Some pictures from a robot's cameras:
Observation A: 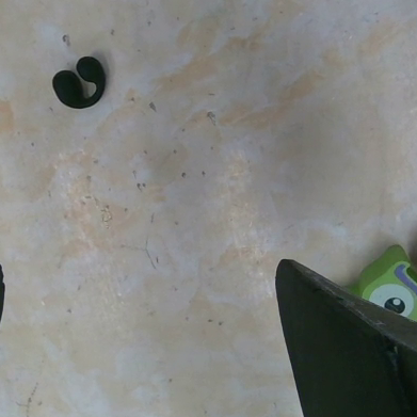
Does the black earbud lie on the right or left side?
Left.
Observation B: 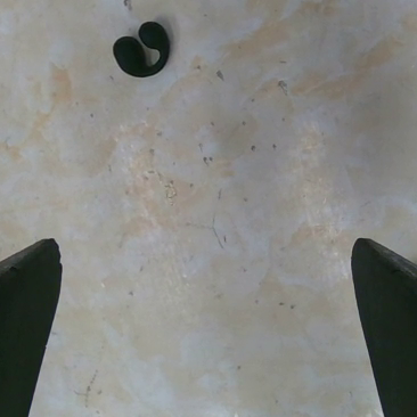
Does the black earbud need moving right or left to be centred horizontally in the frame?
Right.
